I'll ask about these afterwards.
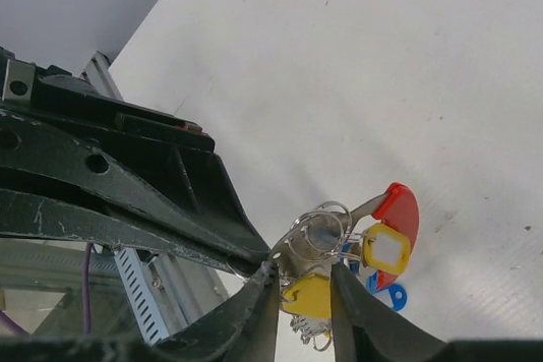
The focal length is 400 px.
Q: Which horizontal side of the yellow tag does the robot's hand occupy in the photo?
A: left
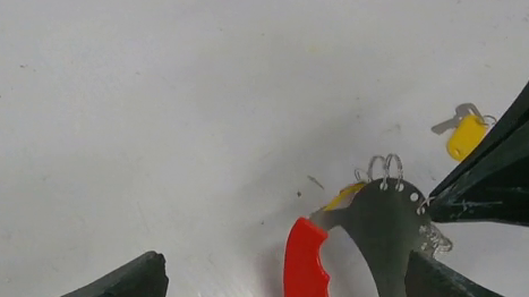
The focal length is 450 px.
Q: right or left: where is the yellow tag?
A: right
